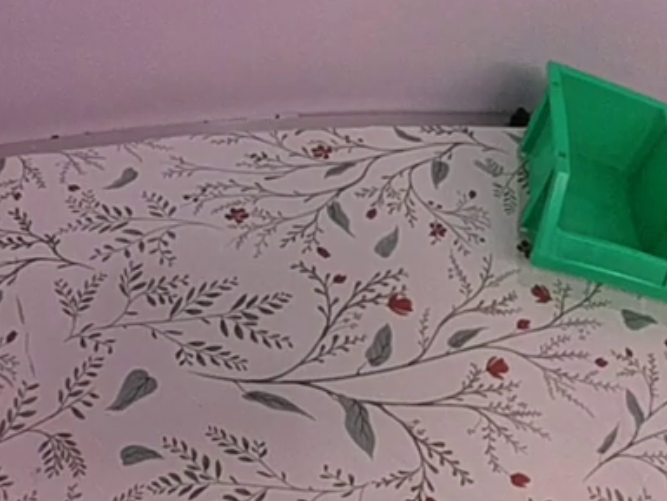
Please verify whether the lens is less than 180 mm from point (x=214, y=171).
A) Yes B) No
B
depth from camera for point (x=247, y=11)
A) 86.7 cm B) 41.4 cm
B
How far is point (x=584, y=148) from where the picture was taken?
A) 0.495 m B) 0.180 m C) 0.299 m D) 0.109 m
A
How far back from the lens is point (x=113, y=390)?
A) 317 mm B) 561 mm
A
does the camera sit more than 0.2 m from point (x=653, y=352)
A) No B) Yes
B
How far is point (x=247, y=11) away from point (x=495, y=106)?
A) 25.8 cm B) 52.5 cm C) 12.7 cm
A
